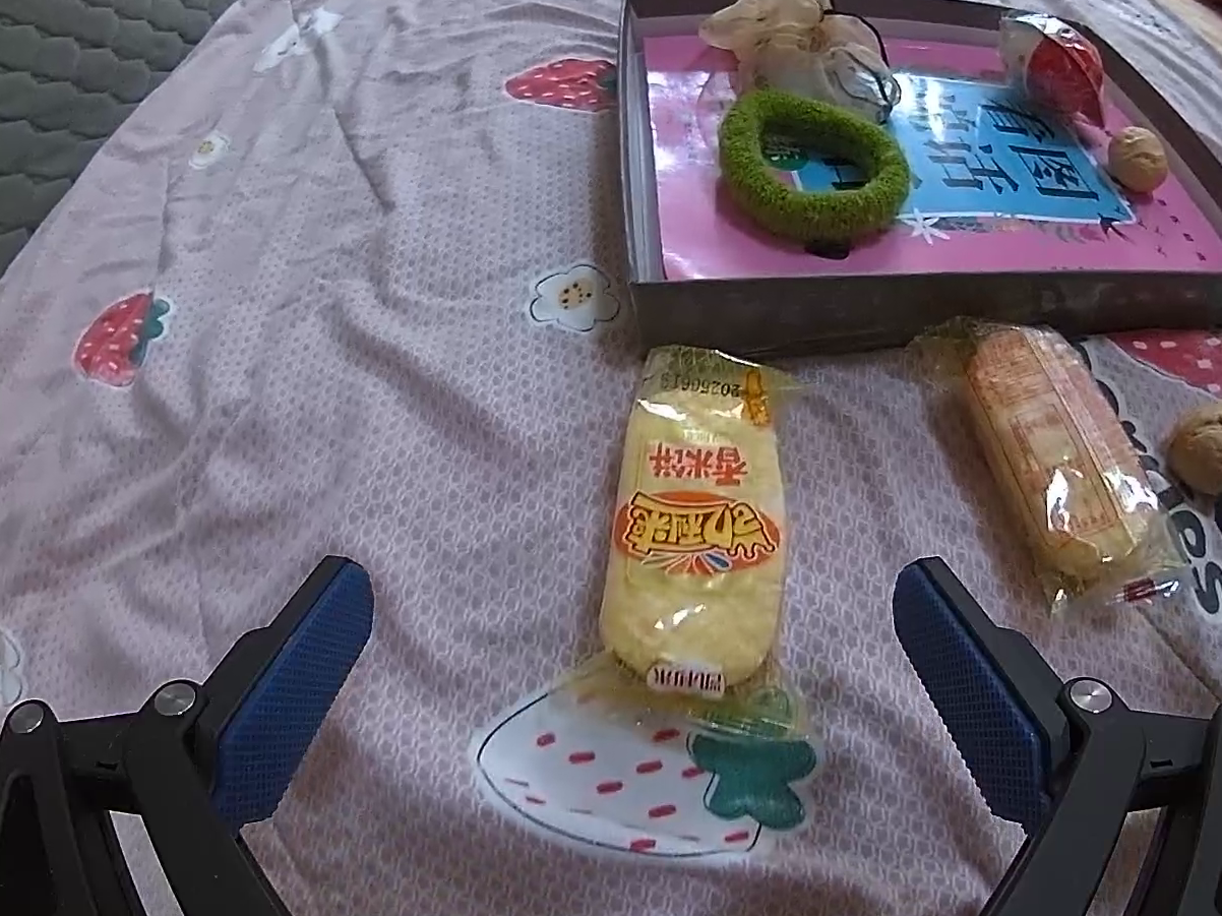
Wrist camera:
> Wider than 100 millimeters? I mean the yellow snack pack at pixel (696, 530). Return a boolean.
false
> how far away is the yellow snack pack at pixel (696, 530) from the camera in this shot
~136 millimeters
